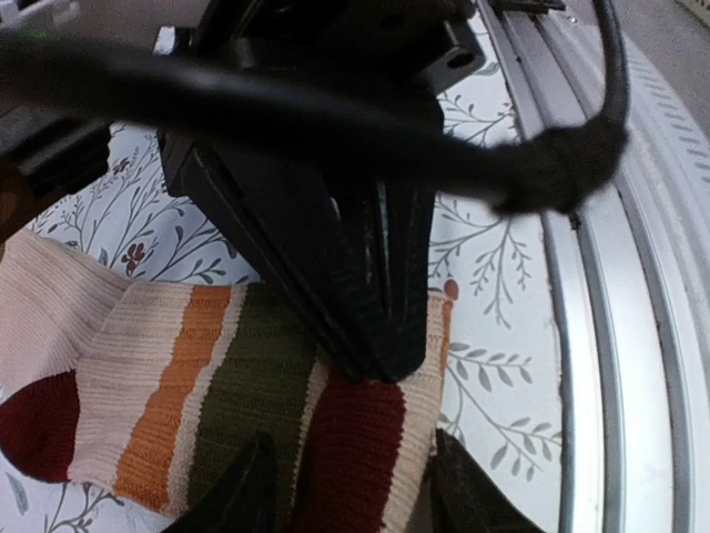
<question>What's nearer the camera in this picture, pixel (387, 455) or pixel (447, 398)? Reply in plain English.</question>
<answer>Closer: pixel (387, 455)</answer>
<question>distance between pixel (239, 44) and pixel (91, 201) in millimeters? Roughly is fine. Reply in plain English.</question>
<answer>Close to 193 mm.</answer>
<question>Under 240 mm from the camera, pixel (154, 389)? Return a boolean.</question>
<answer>True</answer>
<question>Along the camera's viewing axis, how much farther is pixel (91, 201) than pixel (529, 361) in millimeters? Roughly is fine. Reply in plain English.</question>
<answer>Just about 87 mm.</answer>
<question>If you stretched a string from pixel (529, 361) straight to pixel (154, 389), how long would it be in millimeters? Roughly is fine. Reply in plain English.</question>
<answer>Straight line: 125 mm.</answer>
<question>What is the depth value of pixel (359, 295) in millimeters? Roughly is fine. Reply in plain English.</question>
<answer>Pixel (359, 295) sits about 85 mm away.</answer>
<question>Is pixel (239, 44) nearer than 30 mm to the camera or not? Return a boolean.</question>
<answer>False</answer>
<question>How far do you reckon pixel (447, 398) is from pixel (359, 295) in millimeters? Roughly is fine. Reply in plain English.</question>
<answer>About 51 mm.</answer>
